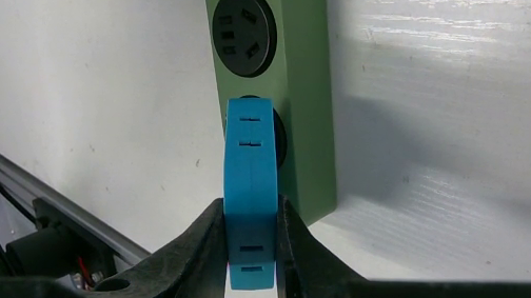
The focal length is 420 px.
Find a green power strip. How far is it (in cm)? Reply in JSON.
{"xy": [267, 3], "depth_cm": 16.2}
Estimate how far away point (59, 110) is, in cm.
41.9
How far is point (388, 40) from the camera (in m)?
0.162
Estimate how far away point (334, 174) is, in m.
0.199
